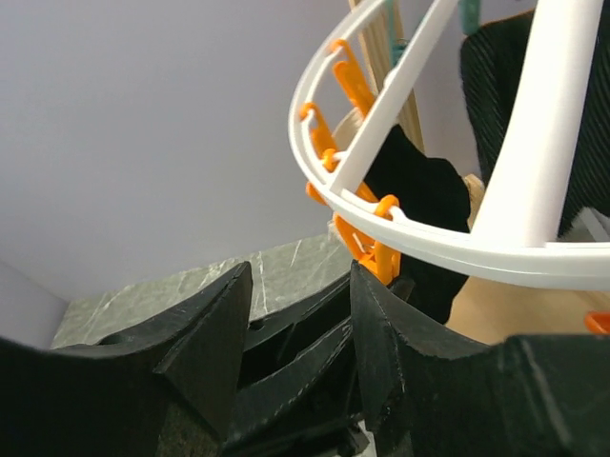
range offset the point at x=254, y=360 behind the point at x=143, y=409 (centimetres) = 13
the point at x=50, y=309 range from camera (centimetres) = 91
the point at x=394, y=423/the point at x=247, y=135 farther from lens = point at x=247, y=135
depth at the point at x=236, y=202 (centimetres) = 70
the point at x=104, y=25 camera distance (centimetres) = 47
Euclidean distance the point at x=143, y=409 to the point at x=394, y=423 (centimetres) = 4
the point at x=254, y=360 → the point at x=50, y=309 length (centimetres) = 95
